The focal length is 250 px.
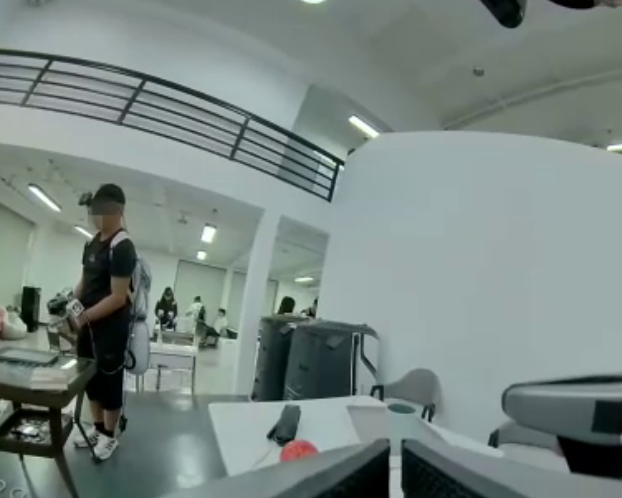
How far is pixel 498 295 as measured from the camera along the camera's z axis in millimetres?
1310

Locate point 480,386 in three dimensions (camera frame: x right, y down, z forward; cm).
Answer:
(106.6, 86.2, 118.1)

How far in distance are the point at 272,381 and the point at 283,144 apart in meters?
3.13

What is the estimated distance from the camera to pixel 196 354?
9.327ft

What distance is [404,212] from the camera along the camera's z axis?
2.44m

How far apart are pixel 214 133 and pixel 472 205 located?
324.8cm

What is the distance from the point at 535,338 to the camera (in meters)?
1.00

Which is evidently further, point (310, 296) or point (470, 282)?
point (310, 296)

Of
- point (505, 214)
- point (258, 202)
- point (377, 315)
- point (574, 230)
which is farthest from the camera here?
point (258, 202)

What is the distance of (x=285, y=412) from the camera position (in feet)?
2.09

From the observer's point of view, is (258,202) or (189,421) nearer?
(189,421)

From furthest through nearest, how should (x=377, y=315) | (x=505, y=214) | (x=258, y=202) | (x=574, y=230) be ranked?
(x=258, y=202) > (x=377, y=315) > (x=505, y=214) > (x=574, y=230)

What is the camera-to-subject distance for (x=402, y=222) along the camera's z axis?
240.7 cm

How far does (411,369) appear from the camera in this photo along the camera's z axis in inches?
68.16

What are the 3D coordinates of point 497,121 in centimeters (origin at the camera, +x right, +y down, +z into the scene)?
(383.0, -316.0, 455.3)

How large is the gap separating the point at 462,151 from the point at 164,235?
6.05 metres

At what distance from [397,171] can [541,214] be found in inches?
68.54

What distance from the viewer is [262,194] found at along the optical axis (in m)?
3.42

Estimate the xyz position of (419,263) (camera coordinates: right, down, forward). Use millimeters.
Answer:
(925, 102, 2041)

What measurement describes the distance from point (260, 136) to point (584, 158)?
3.69 meters

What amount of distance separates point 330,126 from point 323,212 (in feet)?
9.66

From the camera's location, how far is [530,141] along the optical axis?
144.5 centimetres

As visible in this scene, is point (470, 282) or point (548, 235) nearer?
point (548, 235)
